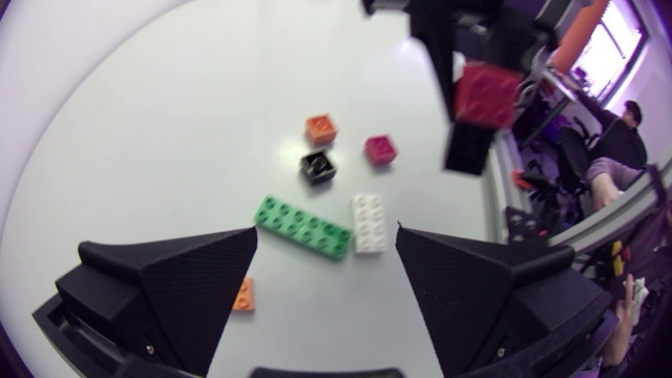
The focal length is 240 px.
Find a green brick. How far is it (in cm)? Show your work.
Location: (302, 227)
Endpoints: (258, 208), (348, 248)
Apparent size = √((348 − 258)² + (248 − 208)²) = 98 px
True size ≈ 10.1 cm
Depth = focal length × true size / apparent size = 240 × 10.1 / 98 = 24.7 cm
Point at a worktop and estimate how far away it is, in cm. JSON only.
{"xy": [158, 125], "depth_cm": 29.5}
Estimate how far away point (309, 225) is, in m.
0.237
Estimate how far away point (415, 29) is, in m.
0.132
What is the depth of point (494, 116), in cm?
9.6
